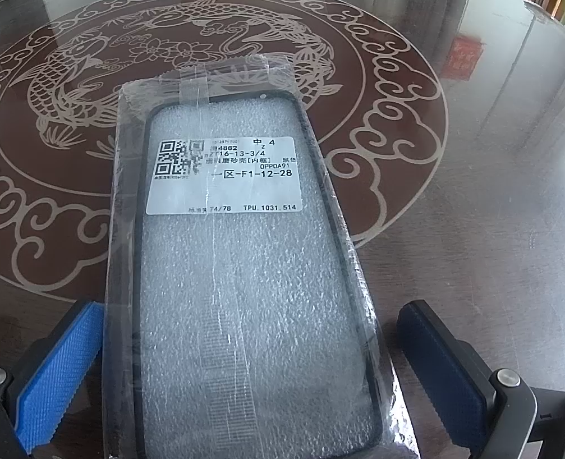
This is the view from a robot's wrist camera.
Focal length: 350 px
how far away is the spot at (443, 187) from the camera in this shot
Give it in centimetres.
approx. 15.7 centimetres
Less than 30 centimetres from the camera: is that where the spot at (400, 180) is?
yes
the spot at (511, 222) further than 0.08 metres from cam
yes
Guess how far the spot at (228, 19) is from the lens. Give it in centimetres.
approx. 23.3 centimetres
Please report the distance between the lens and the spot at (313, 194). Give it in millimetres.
approx. 131 millimetres
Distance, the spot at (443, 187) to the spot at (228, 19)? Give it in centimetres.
approx. 20.3 centimetres
